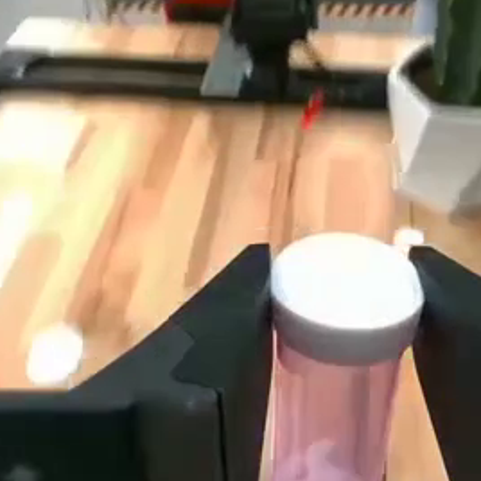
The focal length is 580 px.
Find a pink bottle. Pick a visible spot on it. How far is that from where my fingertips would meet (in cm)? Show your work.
Where the fingertips would meet: pixel (342, 272), depth ≈ 11.0 cm
Pink bottle: pixel (345, 279), depth ≈ 9.1 cm
Forward = object depth - fingertip depth = 9.1 - 11.0 = -1.9 cm
Right of the fingertips ≈ -0.1 cm
Down from the fingertips ≈ -0.2 cm
Straight-line distance = sqrt(forward^2 + right^2 + down^2) = sqrt((-1.9)^2 + (-0.1)^2 + (-0.2)^2) = 1.9 cm
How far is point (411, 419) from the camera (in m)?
0.465
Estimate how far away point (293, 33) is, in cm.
66.8
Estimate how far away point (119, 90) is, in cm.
76.2
